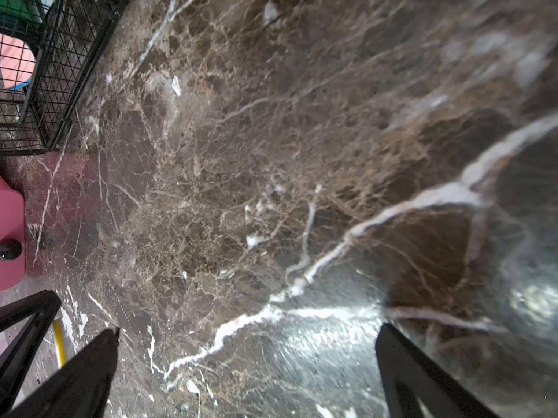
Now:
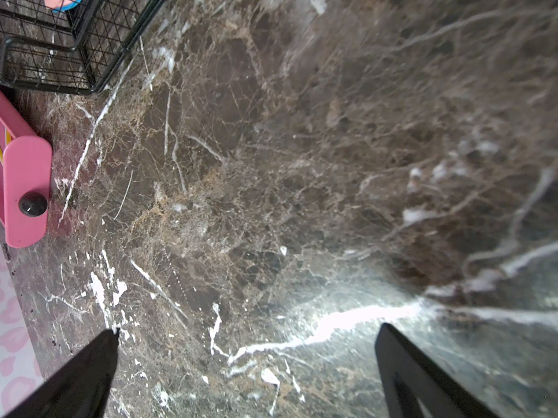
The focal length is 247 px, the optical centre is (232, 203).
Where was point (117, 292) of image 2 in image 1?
[81, 324]
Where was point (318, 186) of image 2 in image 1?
[197, 221]
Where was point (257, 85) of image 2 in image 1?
[150, 145]
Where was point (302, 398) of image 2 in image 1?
[215, 403]
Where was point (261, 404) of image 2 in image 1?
[191, 414]
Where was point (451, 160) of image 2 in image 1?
[264, 198]
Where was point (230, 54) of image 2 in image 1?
[132, 122]
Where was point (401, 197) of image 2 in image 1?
[243, 227]
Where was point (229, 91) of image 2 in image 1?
[135, 150]
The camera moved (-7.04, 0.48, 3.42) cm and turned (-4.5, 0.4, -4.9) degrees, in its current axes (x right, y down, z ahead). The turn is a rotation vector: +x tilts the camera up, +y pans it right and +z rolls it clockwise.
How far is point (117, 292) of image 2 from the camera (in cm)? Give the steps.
Match in image 1: (81, 324)
Lens distortion: small, but non-square pixels can throw off triangulation
Depth ≈ 28.7 cm
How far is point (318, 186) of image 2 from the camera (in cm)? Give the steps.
Match in image 1: (197, 221)
Lens distortion: small
Corrected for the turn = (197, 221) rotated by (4.5, -0.4, 4.9) degrees = (195, 198)
Parallax in x = 195 − 318 = -123 px
Pixels from centre = 195 − 232 = -37 px
Depth = (focal length × move right − pixels from centre × move ahead) / parallax = (247 × (-7.04) − (-37) × 3.42) / (-123) = (-1738.88 − (-126.54)) / (-123) = -1612.34 / (-123) = 13.1 cm
